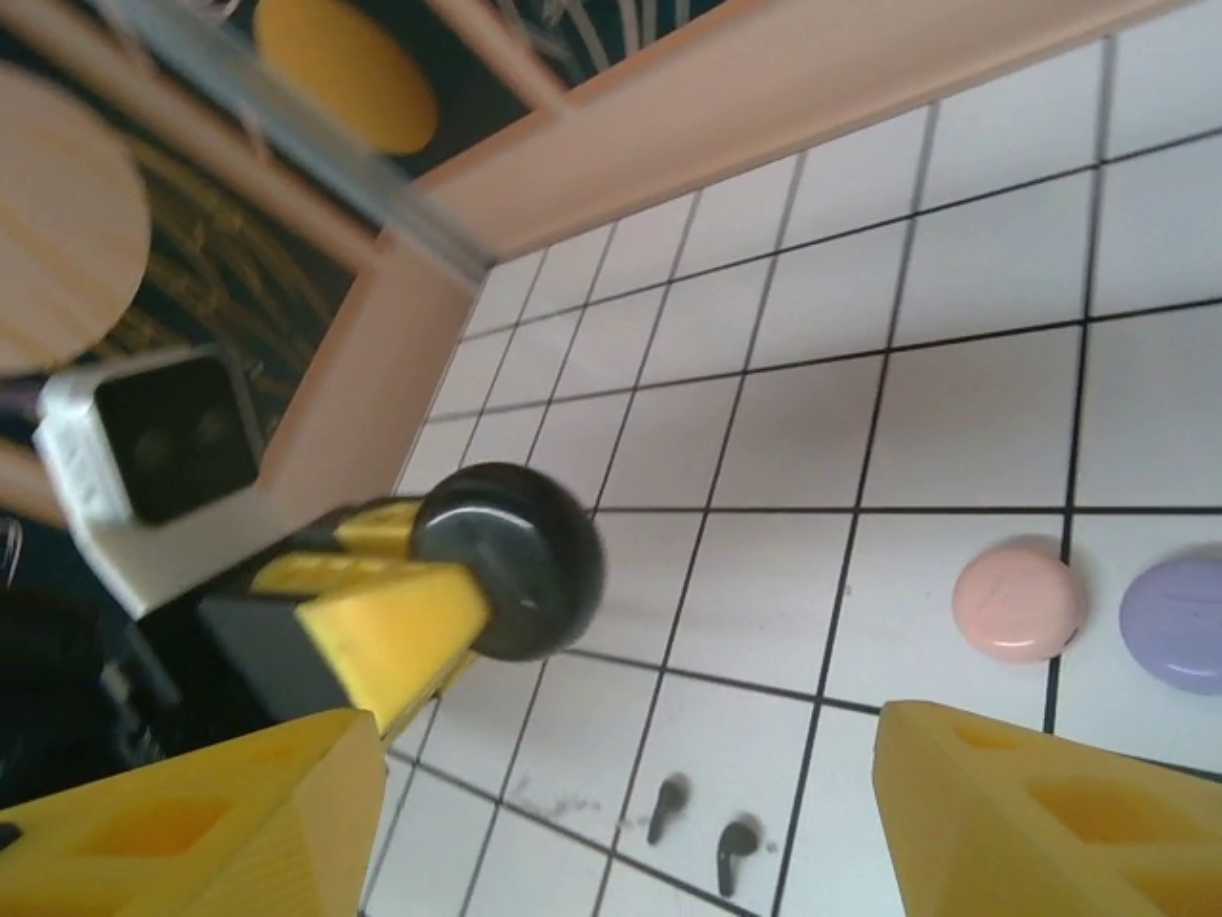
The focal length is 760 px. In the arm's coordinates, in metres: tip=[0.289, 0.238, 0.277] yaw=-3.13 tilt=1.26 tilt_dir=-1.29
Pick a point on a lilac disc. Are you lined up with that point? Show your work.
Lilac disc: pixel (1175, 618)
Where the gripper would land if lowered vertically: below the picture
Gap right in the picture: about 0.056 m
Gap up in the picture: about 0.095 m
Picture right, in the arm's axes = (cos(yaw), sin(yaw)) = (cos(-3.13), sin(-3.13)) = (-1.000, -0.012)
Picture up, in the arm's axes = (-sin(yaw), cos(yaw)) = (0.012, -1.000)
Move = gap right * picture right + gap up * picture up = 0.056 * (-1.000, -0.012) + 0.095 * (0.012, -1.000) = (-0.055, -0.096) m
Goal = tip + move = (0.289, 0.238) + (-0.055, -0.096) = (0.234, 0.142) m
Distance to move = sqrt((-0.055)^2 + (-0.096)^2) = 0.111 m
Lined up (within 0.02 m)? 0.111 >= 0.02, so no
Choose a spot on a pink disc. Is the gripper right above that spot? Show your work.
Pink disc: pixel (1018, 598)
Where the gripper would land if lowered vertically: below the picture
Gap right in the picture: about 0.010 m
Gap up in the picture: about 0.121 m
Picture right, in the arm's axes = (cos(yaw), sin(yaw)) = (cos(-3.13), sin(-3.13)) = (-1.000, -0.012)
Picture up, in the arm's axes = (-sin(yaw), cos(yaw)) = (0.012, -1.000)
Move = gap right * picture right + gap up * picture up = 0.010 * (-1.000, -0.012) + 0.121 * (0.012, -1.000) = (-0.009, -0.121) m
Goal = tip + move = (0.289, 0.238) + (-0.009, -0.121) = (0.280, 0.117) m
Distance to move = sqrt((-0.009)^2 + (-0.121)^2) = 0.121 m
Lined up (within 0.02 m)? 0.121 >= 0.02, so no
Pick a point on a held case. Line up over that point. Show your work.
Held case: pixel (512, 556)
Where the gripper would land if lowered vertically: below the picture
Gap right in the picture: about -0.048 m
Gap up in the picture: about 0.058 m
Picture right, in the arm's axes = (cos(yaw), sin(yaw)) = (cos(-3.13), sin(-3.13)) = (-1.000, -0.012)
Picture up, in the arm's axes = (-sin(yaw), cos(yaw)) = (0.012, -1.000)
Move = gap right * picture right + gap up * picture up = -0.048 * (-1.000, -0.012) + 0.058 * (0.012, -1.000) = (0.049, -0.057) m
Goal = tip + move = (0.289, 0.238) + (0.049, -0.057) = (0.338, 0.181) m
Distance to move = sqrt(0.049^2 + (-0.057)^2) = 0.075 m
Lined up already (within 0.02 m)? 0.075 >= 0.02, so no
